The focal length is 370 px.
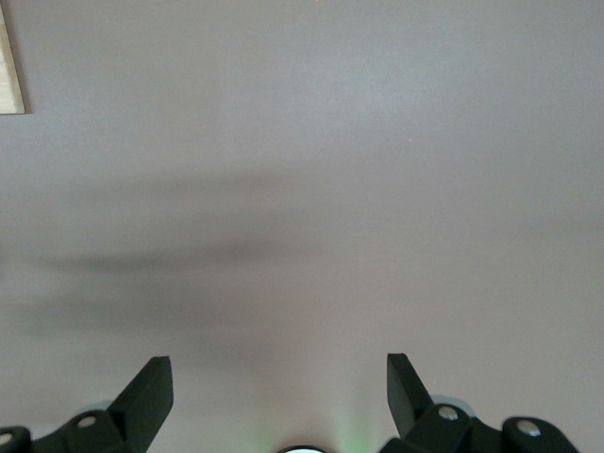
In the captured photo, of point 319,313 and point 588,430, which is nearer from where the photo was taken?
point 319,313

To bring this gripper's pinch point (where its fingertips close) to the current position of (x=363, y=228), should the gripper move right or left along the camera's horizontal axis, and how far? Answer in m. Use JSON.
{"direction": "right", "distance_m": 0.102}

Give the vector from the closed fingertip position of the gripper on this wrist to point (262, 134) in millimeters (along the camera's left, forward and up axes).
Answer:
(49, 359, 194)

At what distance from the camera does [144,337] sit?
612 mm

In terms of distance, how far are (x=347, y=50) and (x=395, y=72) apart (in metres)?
0.072

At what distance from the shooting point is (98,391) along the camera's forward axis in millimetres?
642

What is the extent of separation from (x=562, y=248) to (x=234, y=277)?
52.0 cm

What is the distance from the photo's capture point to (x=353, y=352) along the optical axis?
0.621 m

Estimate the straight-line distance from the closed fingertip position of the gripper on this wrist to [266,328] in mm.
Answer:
461

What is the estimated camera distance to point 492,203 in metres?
0.551

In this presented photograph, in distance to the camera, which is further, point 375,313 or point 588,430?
point 588,430

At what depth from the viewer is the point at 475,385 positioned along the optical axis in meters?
0.640

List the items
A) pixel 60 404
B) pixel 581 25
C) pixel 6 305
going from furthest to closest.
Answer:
pixel 60 404 → pixel 6 305 → pixel 581 25

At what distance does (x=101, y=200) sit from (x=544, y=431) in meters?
0.593

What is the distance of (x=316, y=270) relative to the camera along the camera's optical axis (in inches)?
22.83

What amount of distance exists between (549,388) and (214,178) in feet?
2.223

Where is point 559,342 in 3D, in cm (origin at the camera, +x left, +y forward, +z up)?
(-43.4, 61.6, -19.4)

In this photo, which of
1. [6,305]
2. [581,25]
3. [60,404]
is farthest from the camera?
[60,404]

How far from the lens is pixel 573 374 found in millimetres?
633

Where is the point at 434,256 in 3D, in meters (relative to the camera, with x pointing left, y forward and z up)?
(-0.205, 0.574, -0.044)

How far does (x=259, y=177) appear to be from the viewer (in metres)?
0.540

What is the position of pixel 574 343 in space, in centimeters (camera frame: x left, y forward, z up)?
(-46.0, 61.6, -19.6)

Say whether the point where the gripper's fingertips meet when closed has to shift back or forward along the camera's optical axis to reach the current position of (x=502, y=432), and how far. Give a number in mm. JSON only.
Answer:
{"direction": "back", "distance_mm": 63}

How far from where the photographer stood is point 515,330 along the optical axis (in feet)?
2.000

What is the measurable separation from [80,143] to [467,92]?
55.8cm

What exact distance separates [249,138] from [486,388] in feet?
1.927

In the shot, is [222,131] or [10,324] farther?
[10,324]
